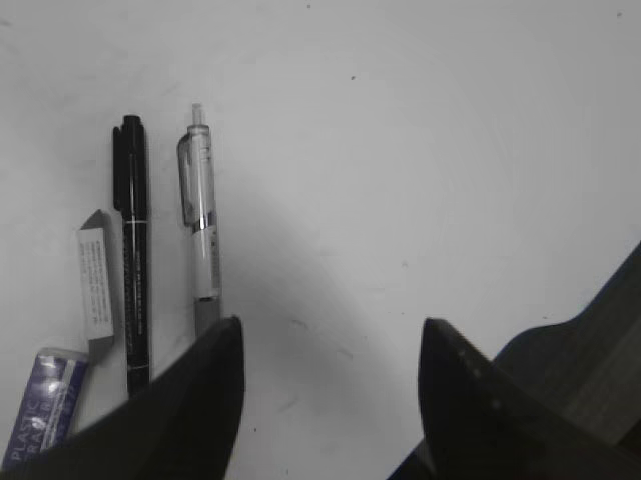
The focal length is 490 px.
**Is the grey-white eraser at x=96, y=285 or pixel x=446, y=205 the nearer one?**
grey-white eraser at x=96, y=285

**Which object has the greater depth, the blue-sleeved eraser at x=45, y=405 or pixel x=257, y=441?**
pixel x=257, y=441

**How far apart are pixel x=172, y=281 and the blue-sleeved eraser at x=45, y=405 in real space, point to point (cm)?**
6.9

**Pixel x=361, y=401 and the black pen at x=133, y=251: which of them is farther from the lens?**
pixel x=361, y=401

